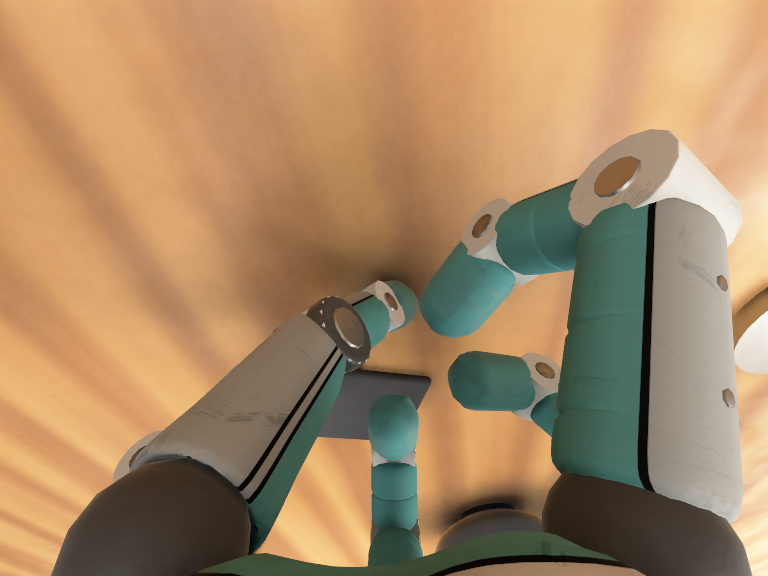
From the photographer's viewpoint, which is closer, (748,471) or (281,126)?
(281,126)

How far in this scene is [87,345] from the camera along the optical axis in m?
0.154

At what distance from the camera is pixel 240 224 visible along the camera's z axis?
0.406 ft

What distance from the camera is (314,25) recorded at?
9.1 centimetres

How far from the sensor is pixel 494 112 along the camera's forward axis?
0.107m

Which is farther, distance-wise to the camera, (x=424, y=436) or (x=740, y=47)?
(x=424, y=436)

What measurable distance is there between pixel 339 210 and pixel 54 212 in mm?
90

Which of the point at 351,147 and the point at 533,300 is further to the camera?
the point at 533,300

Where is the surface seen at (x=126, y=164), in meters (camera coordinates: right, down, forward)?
(-0.076, -0.037, 0.109)

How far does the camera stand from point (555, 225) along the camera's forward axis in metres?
0.068

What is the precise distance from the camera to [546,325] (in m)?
0.166

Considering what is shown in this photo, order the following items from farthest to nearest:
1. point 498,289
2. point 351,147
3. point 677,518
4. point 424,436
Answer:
1. point 424,436
2. point 351,147
3. point 498,289
4. point 677,518

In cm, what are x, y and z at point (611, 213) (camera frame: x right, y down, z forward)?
(3.4, -1.1, 5.5)

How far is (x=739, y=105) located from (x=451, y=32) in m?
0.092

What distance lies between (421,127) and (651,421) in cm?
9.4

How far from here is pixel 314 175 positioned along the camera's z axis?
0.378ft

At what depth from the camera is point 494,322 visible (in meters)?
0.163

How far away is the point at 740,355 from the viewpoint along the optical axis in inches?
7.00

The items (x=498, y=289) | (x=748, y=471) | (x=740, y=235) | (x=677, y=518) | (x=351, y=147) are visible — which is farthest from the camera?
(x=748, y=471)

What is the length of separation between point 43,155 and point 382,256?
10.5 cm

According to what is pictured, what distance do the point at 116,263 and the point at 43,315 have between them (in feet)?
0.143

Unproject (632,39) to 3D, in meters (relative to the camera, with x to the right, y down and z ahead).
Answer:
(0.066, -0.066, 0.098)

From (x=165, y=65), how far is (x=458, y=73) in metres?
0.076
